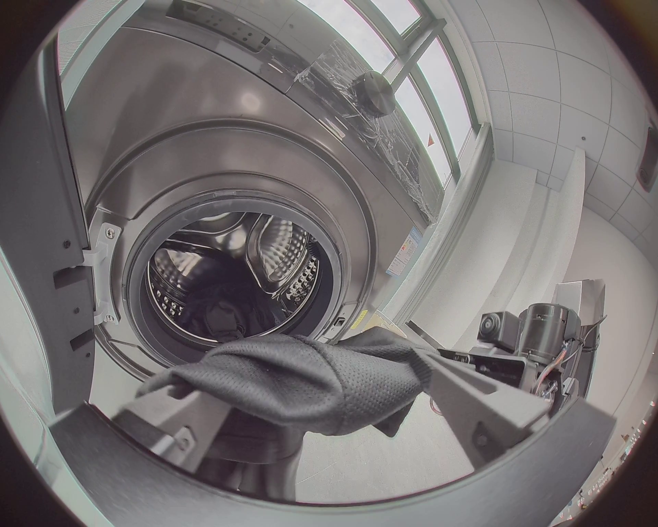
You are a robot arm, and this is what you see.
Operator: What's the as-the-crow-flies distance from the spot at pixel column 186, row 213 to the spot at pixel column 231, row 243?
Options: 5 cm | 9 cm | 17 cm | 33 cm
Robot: 33 cm
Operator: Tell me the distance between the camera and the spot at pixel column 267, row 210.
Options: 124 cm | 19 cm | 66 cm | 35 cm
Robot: 19 cm
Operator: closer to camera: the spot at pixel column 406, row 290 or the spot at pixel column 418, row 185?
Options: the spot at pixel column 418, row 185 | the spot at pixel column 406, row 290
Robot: the spot at pixel column 418, row 185
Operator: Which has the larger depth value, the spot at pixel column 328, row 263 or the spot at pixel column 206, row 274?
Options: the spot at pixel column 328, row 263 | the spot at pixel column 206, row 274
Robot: the spot at pixel column 206, row 274
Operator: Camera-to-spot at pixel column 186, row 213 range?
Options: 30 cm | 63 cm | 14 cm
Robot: 14 cm
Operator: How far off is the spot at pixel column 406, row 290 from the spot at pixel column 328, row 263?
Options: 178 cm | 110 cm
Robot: 178 cm
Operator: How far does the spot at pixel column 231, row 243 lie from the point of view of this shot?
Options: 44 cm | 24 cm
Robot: 44 cm
